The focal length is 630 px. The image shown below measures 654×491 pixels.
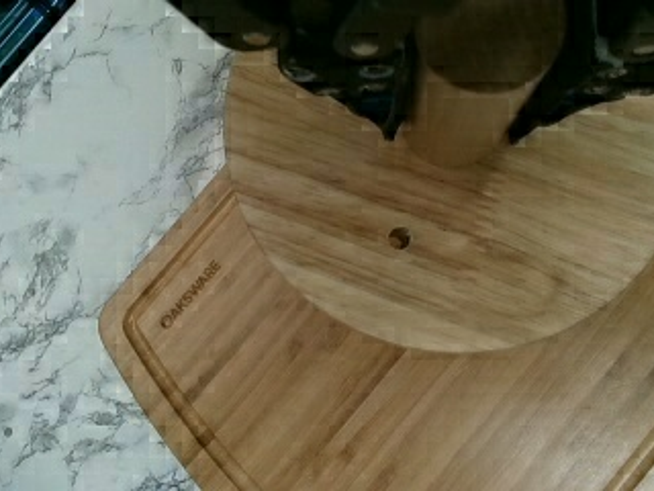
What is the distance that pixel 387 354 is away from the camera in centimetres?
33.5

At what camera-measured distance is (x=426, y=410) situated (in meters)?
0.32

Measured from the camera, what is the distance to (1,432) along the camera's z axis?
401 millimetres

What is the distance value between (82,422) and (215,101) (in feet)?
0.72

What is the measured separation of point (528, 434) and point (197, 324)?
18.8cm

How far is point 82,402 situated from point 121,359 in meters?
0.05

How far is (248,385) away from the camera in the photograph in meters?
0.35

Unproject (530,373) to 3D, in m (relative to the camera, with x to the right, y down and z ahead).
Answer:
(0.102, 0.064, 0.316)

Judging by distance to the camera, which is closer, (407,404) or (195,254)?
(407,404)

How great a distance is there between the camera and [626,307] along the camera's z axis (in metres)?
0.31

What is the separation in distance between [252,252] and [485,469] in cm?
17.1

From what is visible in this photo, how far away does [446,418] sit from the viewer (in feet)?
1.05

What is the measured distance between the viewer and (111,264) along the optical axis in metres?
0.41

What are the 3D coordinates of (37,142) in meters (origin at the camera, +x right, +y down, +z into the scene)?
(-0.205, -0.073, 0.449)

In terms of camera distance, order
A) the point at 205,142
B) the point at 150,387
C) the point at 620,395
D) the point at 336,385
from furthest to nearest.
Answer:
1. the point at 205,142
2. the point at 150,387
3. the point at 336,385
4. the point at 620,395

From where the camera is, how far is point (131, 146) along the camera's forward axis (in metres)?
0.43

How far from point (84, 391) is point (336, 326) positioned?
16.9 centimetres

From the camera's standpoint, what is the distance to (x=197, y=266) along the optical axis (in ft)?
1.23

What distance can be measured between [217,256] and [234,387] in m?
0.08

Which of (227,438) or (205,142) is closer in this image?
(227,438)

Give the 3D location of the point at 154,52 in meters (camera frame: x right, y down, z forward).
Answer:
(-0.121, -0.135, 0.442)

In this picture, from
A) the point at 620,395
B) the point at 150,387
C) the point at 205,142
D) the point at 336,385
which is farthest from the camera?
the point at 205,142

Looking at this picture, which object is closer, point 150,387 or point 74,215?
point 150,387
